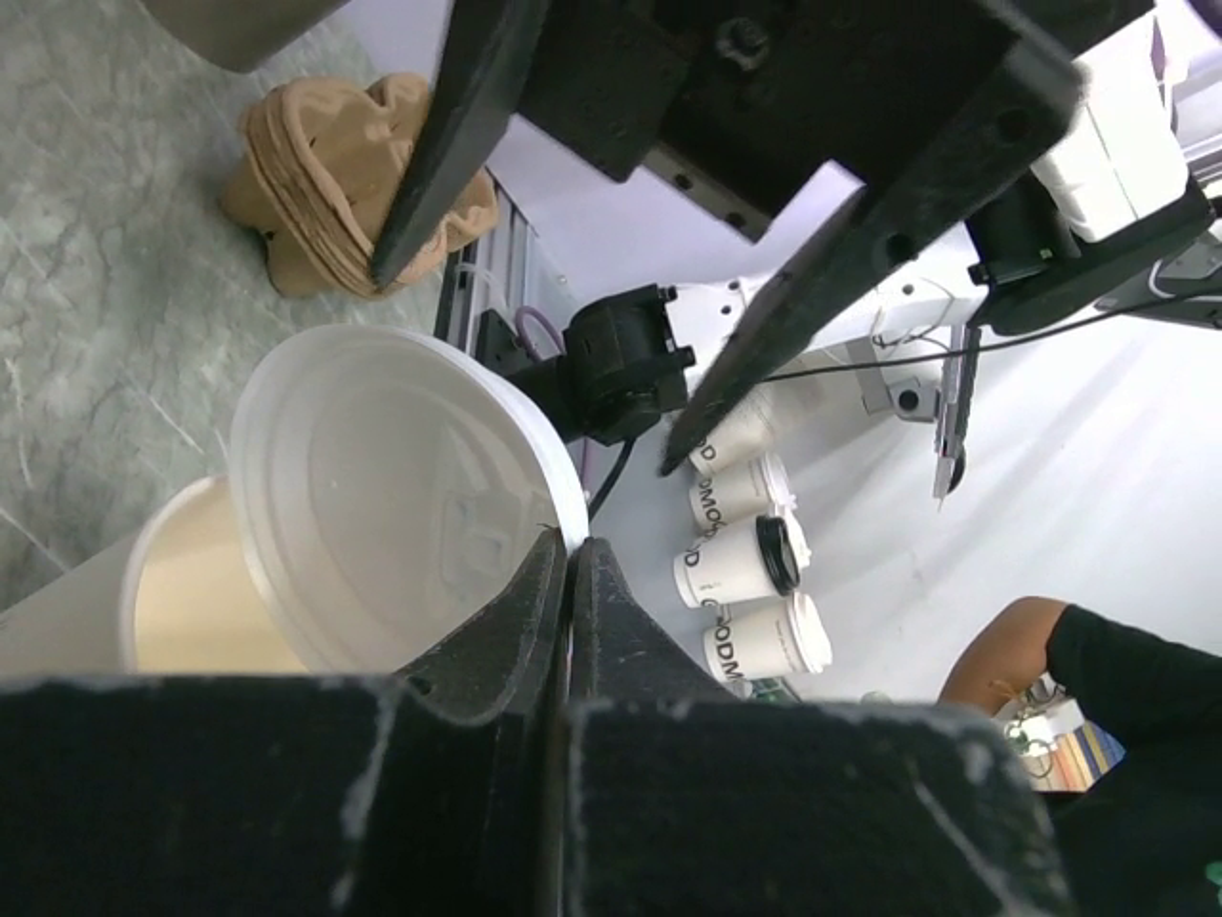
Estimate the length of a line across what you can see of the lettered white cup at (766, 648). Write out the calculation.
Actual size ≈ 7.6 cm
Opposite edges: (754, 611), (777, 678)
Size in the image = √((777 - 754)² + (678 - 611)²) = 71 px
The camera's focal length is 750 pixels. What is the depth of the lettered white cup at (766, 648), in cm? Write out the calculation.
Depth = focal length × actual size / size in the image = 750 × 7.6 / 71 = 80.3 cm
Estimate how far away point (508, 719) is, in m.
0.063
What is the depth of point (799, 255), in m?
0.197
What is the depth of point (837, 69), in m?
0.174
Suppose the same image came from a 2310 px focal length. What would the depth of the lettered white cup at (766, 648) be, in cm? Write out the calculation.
Depth = focal length × actual size / size in the image = 2310 × 7.6 / 71 = 247.3 cm
